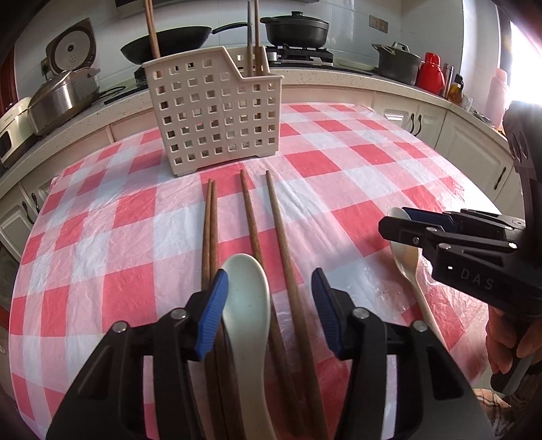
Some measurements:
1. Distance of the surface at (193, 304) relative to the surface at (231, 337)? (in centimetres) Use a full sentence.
The vector from the surface at (231, 337) to the surface at (193, 304) has a length of 4.6 cm.
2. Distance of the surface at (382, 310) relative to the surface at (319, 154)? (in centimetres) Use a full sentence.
The vector from the surface at (319, 154) to the surface at (382, 310) has a length of 21.7 cm.
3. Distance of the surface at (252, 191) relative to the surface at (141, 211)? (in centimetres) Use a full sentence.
The vector from the surface at (141, 211) to the surface at (252, 191) has a length of 12.6 cm.
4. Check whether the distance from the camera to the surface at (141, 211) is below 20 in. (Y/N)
Y
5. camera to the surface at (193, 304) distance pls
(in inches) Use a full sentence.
The surface at (193, 304) lies at roughly 3.3 in from the camera.
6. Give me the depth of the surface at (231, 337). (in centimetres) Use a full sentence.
Seen from the camera, the surface at (231, 337) lies at a depth of 11.2 cm.
